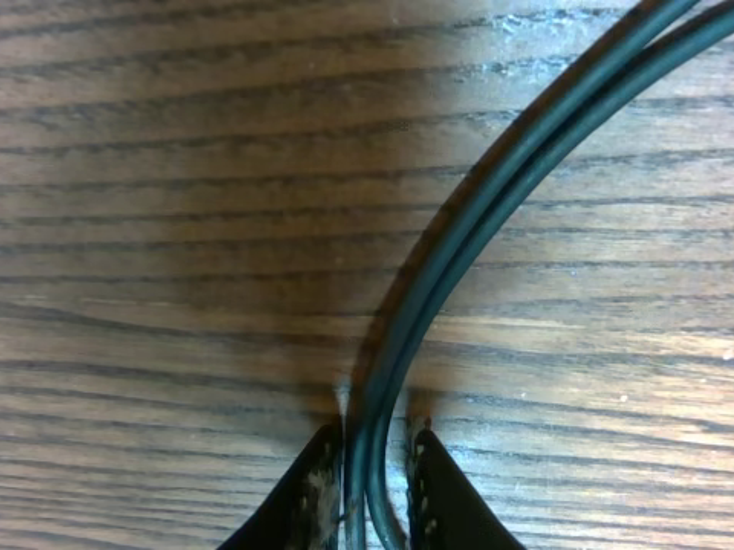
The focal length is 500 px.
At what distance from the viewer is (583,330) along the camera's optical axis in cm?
8.6

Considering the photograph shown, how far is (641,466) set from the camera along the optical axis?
0.096 m

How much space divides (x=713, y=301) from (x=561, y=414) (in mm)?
33

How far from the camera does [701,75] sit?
70mm

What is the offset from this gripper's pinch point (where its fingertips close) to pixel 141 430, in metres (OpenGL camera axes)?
(-0.045, 0.004, -0.001)

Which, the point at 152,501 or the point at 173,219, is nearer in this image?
the point at 173,219

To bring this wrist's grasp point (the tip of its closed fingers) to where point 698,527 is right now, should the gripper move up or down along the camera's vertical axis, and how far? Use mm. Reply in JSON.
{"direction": "down", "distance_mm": 20}

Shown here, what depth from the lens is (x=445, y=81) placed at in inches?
2.83

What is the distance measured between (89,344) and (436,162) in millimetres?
68

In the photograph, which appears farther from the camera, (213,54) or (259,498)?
(259,498)

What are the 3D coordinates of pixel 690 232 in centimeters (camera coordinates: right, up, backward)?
(5.3, 0.7, -7.9)

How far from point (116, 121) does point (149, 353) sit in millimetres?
40

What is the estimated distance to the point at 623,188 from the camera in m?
0.077

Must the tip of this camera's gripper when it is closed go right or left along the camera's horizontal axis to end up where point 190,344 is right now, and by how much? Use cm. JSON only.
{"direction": "left", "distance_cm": 3.3}

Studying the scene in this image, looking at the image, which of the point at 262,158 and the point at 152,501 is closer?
the point at 262,158

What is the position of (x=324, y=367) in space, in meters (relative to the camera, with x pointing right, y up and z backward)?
(-0.007, -0.017, -0.090)

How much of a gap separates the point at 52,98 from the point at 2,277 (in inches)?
1.28

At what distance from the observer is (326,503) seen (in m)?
0.077

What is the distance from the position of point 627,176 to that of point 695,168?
1.1cm

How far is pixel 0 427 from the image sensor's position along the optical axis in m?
0.097

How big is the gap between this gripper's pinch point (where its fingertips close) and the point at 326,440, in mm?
16

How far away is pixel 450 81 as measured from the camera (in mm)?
72

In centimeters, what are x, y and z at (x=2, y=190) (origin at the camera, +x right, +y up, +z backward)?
(-5.8, 1.3, -8.0)

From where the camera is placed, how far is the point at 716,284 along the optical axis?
82mm

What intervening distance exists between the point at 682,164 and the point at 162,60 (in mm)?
79
